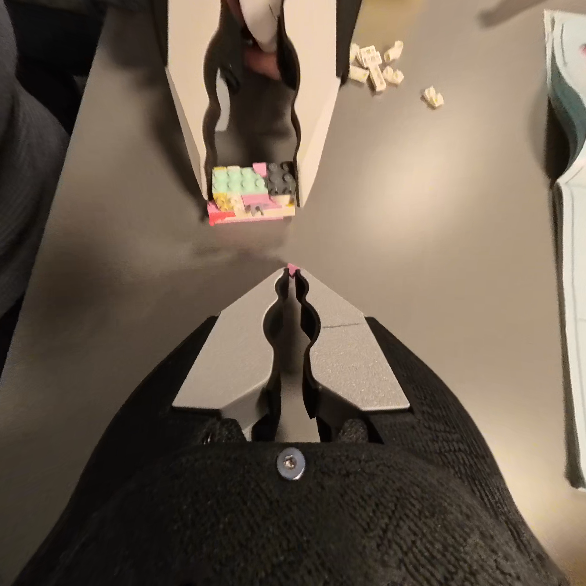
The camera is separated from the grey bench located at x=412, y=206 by 176 mm.
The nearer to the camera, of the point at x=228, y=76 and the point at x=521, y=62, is the point at x=228, y=76.
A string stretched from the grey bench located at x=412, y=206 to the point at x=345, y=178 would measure 53 mm.
